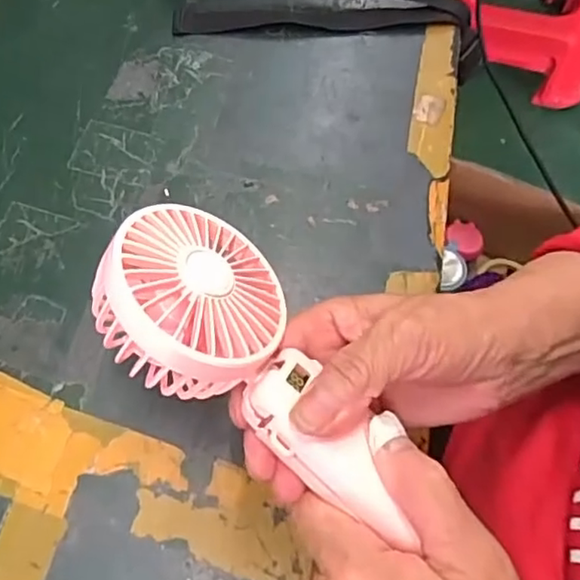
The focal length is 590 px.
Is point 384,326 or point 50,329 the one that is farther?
point 50,329

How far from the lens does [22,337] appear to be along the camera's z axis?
351 mm

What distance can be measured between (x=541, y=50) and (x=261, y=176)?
1.010 m

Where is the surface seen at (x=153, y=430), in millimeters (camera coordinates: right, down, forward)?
(-78, 73, 341)

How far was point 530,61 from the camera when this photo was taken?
3.980ft

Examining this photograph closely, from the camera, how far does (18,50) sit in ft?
1.402

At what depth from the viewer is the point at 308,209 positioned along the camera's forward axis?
400mm

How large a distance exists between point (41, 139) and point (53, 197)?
0.168 feet

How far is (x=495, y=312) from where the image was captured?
0.294m

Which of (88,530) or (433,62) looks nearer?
(88,530)

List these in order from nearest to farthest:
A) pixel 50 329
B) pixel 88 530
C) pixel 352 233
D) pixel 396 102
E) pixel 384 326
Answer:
pixel 384 326 → pixel 88 530 → pixel 50 329 → pixel 352 233 → pixel 396 102

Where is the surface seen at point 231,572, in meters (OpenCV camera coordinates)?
(-0.033, 0.131, 0.323)

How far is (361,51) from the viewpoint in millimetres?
453

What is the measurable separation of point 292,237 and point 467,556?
199 mm

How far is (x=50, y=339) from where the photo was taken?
1.158 feet

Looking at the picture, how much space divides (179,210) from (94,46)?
23.2cm

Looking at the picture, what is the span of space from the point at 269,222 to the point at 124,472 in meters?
0.170

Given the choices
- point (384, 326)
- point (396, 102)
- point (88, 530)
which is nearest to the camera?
point (384, 326)

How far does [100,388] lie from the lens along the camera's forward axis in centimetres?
34.6

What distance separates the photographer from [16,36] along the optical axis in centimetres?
43.2

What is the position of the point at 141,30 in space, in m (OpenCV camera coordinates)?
(-0.122, -0.214, 0.443)

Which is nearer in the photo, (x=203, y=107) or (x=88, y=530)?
(x=88, y=530)

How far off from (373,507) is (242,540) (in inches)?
3.59
